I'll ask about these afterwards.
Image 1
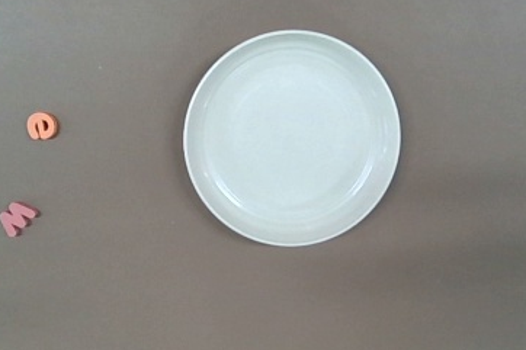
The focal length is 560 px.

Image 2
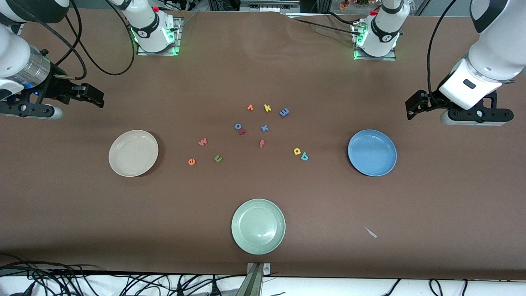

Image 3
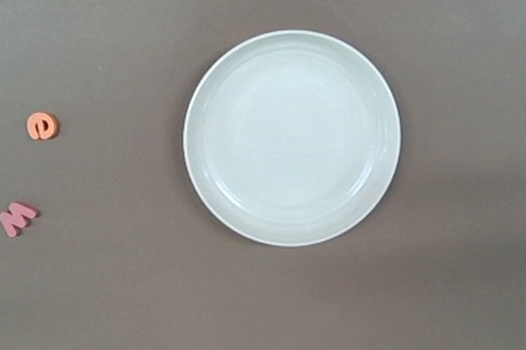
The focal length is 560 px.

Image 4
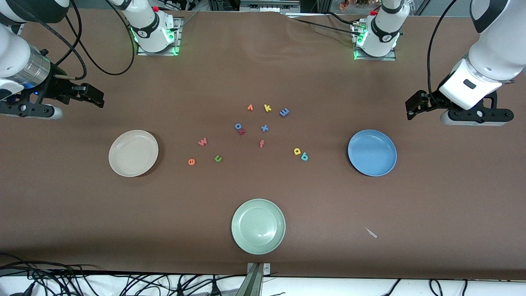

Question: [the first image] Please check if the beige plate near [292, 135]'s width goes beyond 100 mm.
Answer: yes

